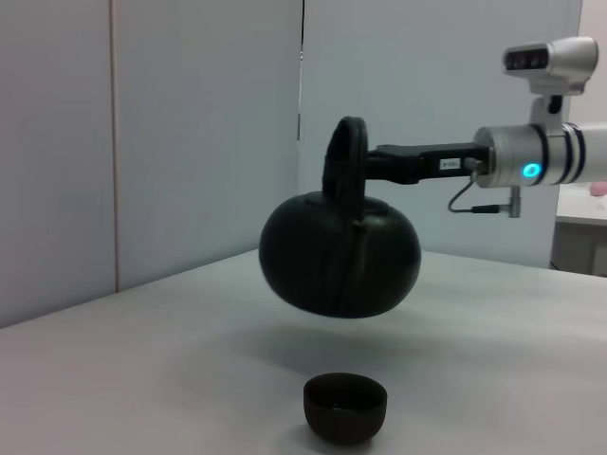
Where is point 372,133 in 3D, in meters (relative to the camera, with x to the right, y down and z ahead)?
(0.117, -0.151, 0.902)

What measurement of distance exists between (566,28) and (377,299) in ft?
1.824

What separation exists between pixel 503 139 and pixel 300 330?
0.243 meters

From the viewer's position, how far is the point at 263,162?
0.866m

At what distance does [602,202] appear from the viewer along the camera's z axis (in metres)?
1.961

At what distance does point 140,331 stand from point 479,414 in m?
0.297

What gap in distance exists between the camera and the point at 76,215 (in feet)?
1.899

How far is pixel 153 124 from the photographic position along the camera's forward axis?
65.4 cm

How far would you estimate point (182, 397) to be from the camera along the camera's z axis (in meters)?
0.404

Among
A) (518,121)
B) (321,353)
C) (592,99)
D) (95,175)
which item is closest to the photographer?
(321,353)

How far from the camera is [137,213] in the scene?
0.651 m

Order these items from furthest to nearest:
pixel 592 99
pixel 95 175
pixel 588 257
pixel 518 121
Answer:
pixel 592 99, pixel 588 257, pixel 518 121, pixel 95 175

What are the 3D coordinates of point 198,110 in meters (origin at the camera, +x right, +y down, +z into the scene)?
(-0.122, -0.149, 0.721)

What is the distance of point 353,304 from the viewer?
1.338 ft

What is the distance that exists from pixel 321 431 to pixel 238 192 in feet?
1.692

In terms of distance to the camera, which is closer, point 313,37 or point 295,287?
point 295,287

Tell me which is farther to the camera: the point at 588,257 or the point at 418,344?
the point at 588,257

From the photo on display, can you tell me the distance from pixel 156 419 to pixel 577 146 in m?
0.384

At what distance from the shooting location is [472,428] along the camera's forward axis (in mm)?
374

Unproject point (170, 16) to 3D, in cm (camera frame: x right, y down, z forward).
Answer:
(-14.3, -24.2, 65.9)

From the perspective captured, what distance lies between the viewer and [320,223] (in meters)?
0.407

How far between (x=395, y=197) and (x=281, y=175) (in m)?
0.184
